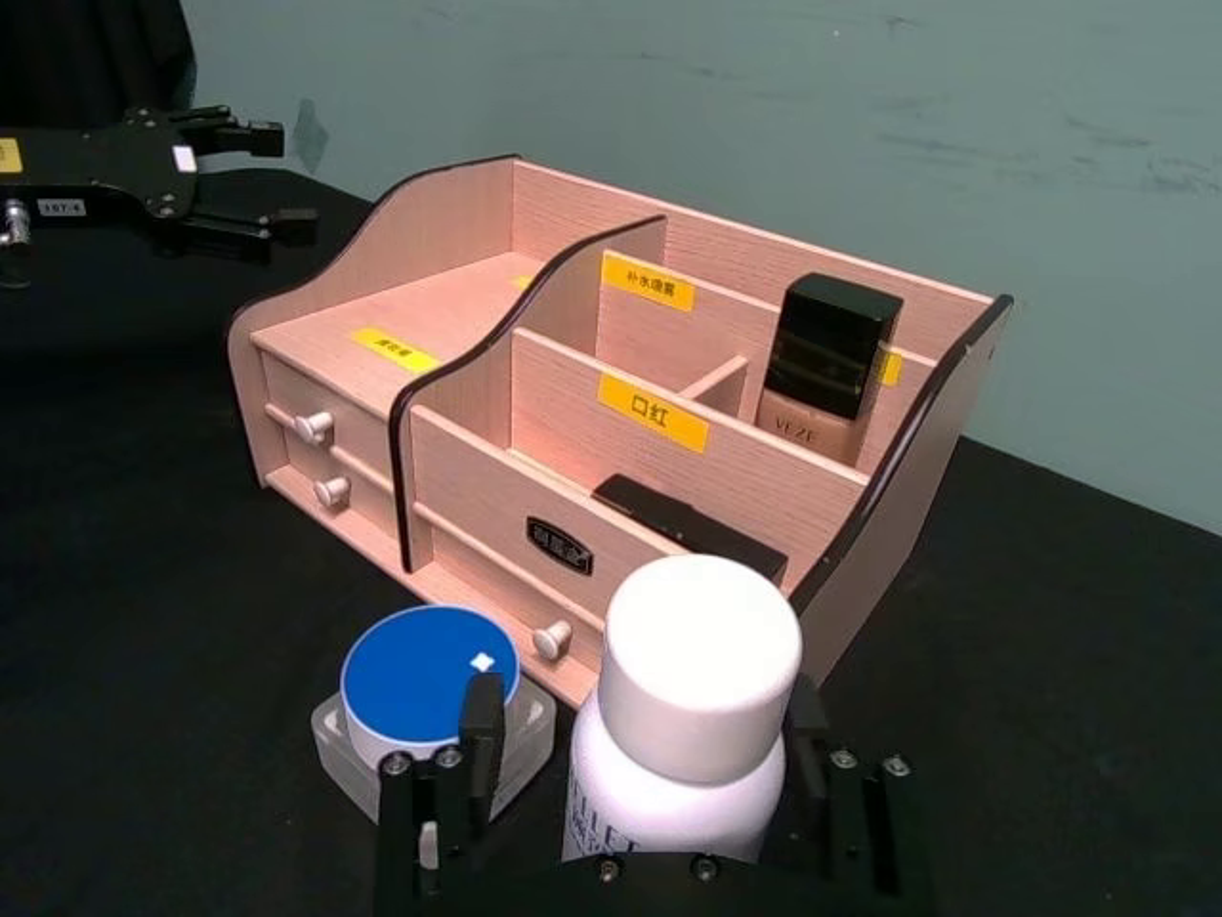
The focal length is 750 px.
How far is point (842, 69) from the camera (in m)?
0.452
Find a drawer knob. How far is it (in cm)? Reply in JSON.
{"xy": [554, 639], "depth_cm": 28.2}
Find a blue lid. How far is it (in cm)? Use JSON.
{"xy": [409, 667], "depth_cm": 23.0}
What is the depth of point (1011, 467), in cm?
45.2
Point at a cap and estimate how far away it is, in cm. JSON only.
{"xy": [701, 650], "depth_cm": 12.9}
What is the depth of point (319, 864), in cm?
23.2
